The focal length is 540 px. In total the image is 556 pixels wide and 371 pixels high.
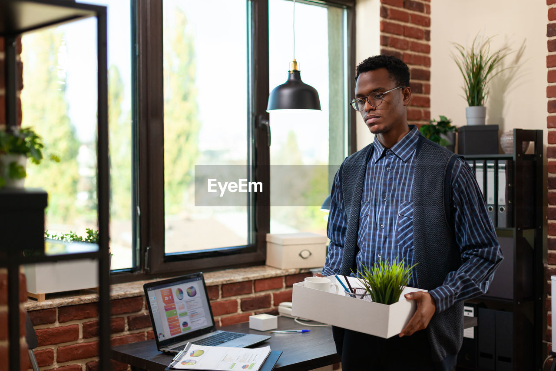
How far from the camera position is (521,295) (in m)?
2.84

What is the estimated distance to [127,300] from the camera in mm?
2320

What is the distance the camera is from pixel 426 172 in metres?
1.65

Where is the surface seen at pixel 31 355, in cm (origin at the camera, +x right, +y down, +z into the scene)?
(-86, 60, 189)

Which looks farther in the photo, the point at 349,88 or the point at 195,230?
the point at 349,88

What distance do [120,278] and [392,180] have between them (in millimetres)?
1389

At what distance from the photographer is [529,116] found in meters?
3.04

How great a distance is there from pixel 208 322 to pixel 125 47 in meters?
1.31

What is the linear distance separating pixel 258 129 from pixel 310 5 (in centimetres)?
86

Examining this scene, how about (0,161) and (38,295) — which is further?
(38,295)

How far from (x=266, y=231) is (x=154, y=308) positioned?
3.46 feet

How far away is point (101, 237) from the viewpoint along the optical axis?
3.17 ft

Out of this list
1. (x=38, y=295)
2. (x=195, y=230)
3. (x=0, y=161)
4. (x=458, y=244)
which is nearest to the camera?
(x=0, y=161)

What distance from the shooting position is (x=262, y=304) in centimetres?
276

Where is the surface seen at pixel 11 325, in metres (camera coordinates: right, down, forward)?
(-0.46, 0.24, 0.92)

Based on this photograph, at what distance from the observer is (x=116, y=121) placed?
2500 mm

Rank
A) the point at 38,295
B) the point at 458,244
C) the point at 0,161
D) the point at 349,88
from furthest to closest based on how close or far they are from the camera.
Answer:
1. the point at 349,88
2. the point at 38,295
3. the point at 458,244
4. the point at 0,161

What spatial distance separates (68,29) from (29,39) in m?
0.20

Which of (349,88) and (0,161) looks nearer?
(0,161)

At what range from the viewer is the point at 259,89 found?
2.94 meters

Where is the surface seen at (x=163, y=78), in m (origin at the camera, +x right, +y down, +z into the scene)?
(-0.55, -0.51, 2.60)

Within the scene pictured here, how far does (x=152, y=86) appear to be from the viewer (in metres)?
2.56

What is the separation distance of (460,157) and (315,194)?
1581 mm
